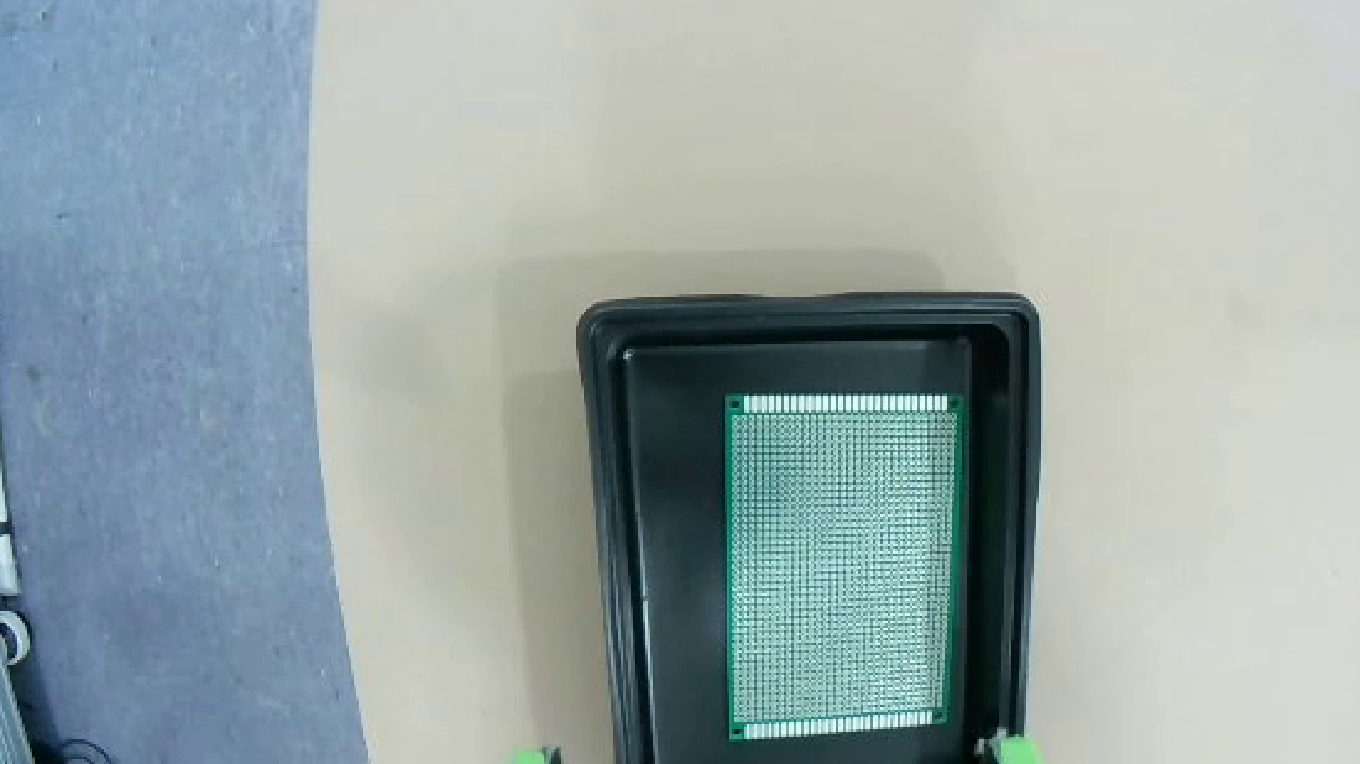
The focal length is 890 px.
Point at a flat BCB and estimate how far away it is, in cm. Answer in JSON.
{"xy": [846, 564], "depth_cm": 29.7}
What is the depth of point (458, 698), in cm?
28.9
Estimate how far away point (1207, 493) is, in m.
0.321
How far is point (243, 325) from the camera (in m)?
1.027
